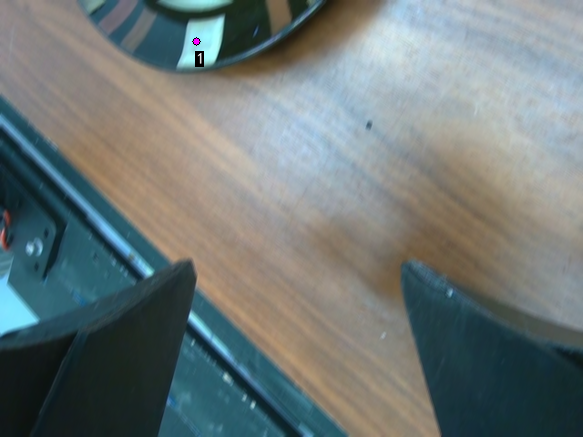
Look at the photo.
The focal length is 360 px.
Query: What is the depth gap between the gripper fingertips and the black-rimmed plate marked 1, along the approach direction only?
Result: 0.112 m
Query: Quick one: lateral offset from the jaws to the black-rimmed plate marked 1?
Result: 0.053 m to the left
